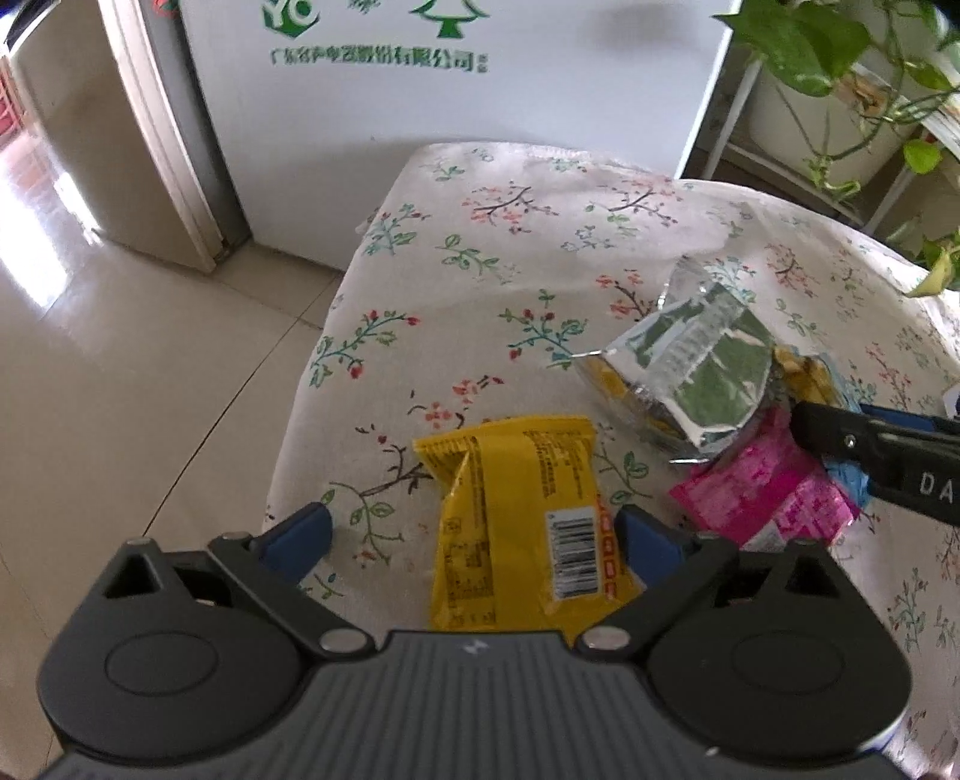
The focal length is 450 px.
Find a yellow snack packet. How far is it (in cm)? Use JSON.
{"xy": [528, 556], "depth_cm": 12.9}
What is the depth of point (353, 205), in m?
0.444
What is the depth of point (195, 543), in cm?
41.3
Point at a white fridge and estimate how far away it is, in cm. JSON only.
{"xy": [321, 96], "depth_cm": 32.6}
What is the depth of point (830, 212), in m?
0.420
